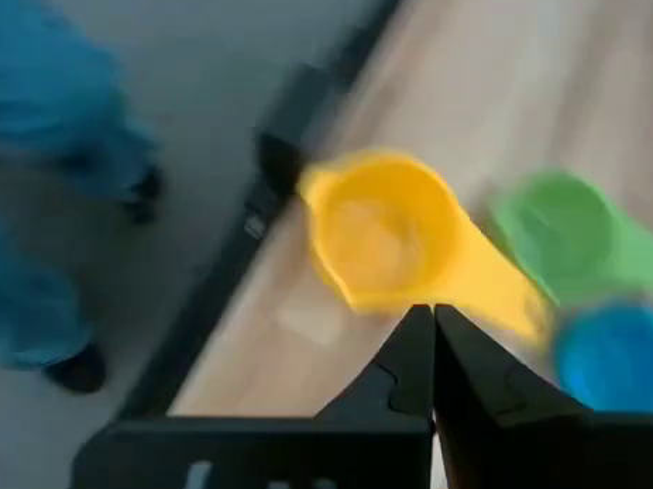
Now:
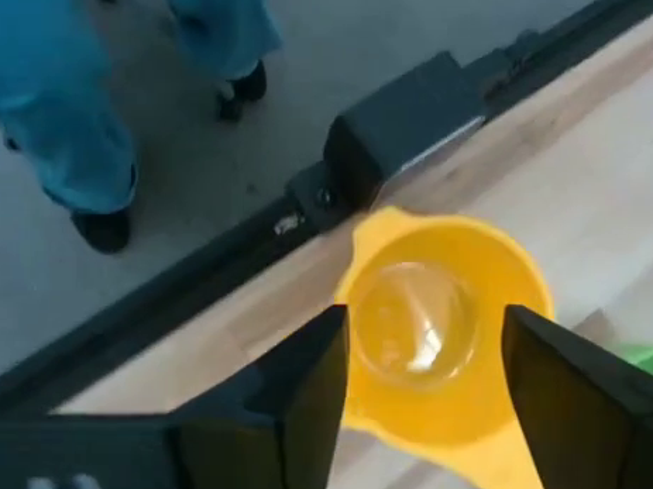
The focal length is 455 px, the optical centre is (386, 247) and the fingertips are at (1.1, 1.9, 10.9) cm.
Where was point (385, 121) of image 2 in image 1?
[289, 121]
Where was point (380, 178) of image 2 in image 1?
[301, 156]
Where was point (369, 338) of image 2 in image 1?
[350, 272]
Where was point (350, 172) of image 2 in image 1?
[280, 168]
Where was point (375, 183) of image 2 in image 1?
[300, 167]
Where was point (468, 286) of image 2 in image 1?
[392, 203]
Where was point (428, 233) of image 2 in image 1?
[352, 179]
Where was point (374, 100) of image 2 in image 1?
[278, 114]
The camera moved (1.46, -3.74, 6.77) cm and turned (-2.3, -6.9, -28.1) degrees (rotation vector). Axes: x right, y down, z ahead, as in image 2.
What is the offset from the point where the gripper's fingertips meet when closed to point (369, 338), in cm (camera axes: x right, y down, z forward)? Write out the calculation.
In image 1: (350, 272)
Lens distortion: small
Corrected for the turn = (350, 272) rotated by (2.3, 6.9, 28.1) degrees = (400, 248)
Shift in y = 248 - 338 = -90 px
Pixels from centre = 248 - 247 = 1 px
Depth = (focal length × move down - pixels from centre × move ahead) / shift = (455 × (-3.74) - 1 × 6.77) / (-90) = (-1701.7 - 6.77) / (-90) = -1708.47 / (-90) = 19.0 cm
Right of the camera = (x - centre x) × depth / focal length = (369 - 386) × 19.0 / 455 = -0.7 cm
Down from the camera = (y - centre y) × depth / focal length = (338 - 247) × 19.0 / 455 = 3.8 cm
Offset = (right, down, depth) - fingertips = (-0.7, 3.8, 19.0) - (1.1, 1.9, 10.9) = (-1.8, 1.9, 8.1) cm
Between the fingers? no
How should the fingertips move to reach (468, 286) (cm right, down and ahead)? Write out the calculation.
In image 1: (392, 203)
Lens distortion: small
Corrected for the turn = (392, 203) rotated by (2.3, 6.9, 28.1) degrees = (470, 206)
Shift in y = 206 - 286 = -80 px
Pixels from centre = 206 - 247 = -41 px
Depth = (focal length × move down - pixels from centre × move ahead) / shift = (455 × (-3.74) - (-41) × 6.77) / (-80) = (-1701.7 - (-277.57)) / (-80) = -1424.13 / (-80) = 17.8 cm
Right of the camera = (x - centre x) × depth / focal length = (468 - 386) × 17.8 / 455 = 3.2 cm
Down from the camera = (y - centre y) × depth / focal length = (286 - 247) × 17.8 / 455 = 1.5 cm
Offset = (right, down, depth) - fingertips = (3.2, 1.5, 17.8) - (1.1, 1.9, 10.9) = (2.1, -0.4, 6.9) cm
Between the fingers? no
